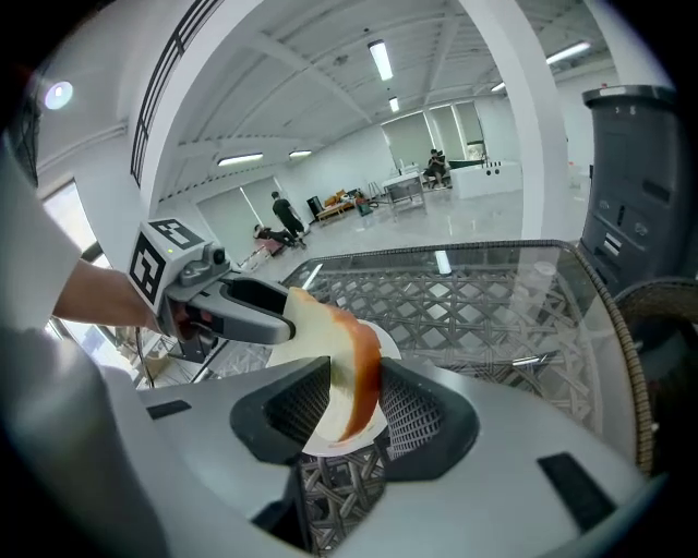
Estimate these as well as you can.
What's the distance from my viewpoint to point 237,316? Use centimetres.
12.5
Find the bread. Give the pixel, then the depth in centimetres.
351,365, 9.4 centimetres
